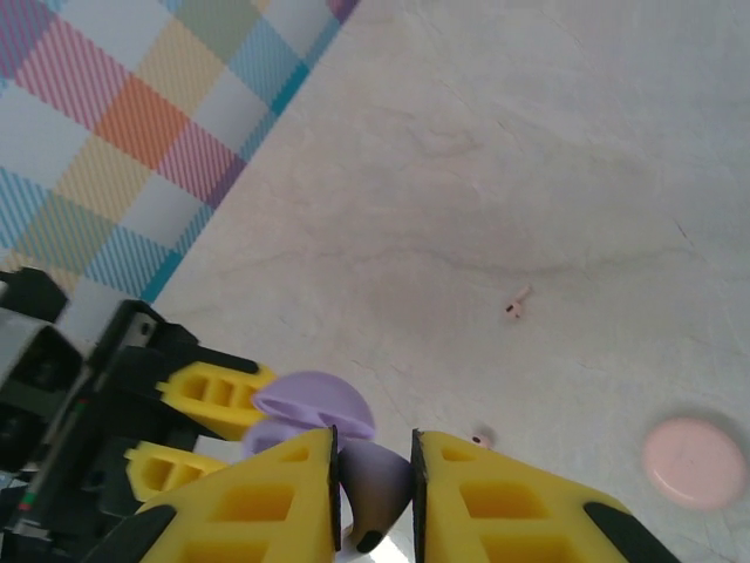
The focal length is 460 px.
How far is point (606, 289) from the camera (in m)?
0.33
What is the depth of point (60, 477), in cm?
16.5
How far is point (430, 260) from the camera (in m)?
0.42
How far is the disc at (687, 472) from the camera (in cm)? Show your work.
Real span ≈ 4.9 cm
Endpoints: (669, 497), (721, 429)
Span in the image = sqrt((721 - 669)^2 + (497 - 429)^2) = 86 px
Depth = focal length * real span / span in the image = 460 * 4.9 / 86 = 26.2 cm
